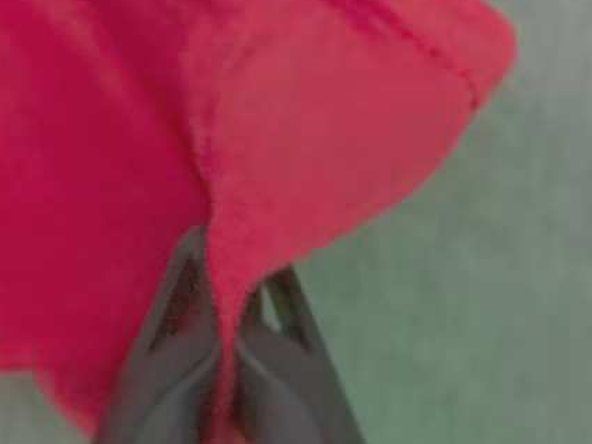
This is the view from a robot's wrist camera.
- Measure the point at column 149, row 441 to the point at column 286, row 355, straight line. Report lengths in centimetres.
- 1.9 centimetres.
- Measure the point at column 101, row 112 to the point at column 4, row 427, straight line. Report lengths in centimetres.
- 6.8 centimetres.
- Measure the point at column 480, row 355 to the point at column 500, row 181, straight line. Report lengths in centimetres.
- 3.7 centimetres.
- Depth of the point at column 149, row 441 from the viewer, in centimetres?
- 6.7 centimetres.
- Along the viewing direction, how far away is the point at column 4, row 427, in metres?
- 0.139 metres.
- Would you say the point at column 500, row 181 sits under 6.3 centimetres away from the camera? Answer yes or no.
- No.
